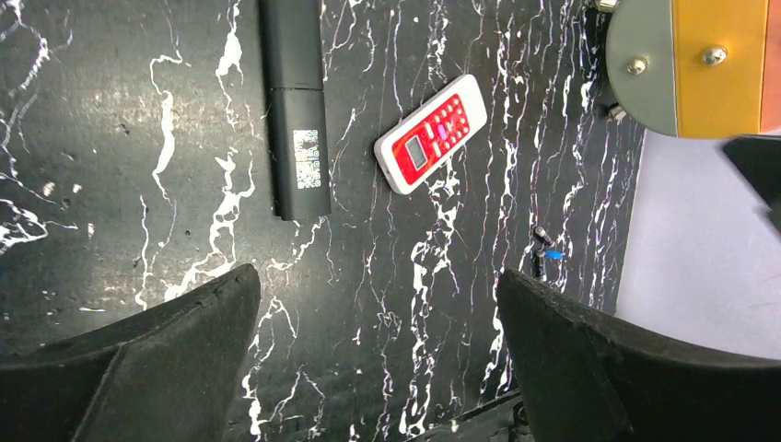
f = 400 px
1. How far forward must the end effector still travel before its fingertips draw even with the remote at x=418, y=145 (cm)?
19.1 cm along the approach axis.
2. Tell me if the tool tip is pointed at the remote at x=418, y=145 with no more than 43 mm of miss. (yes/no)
No.
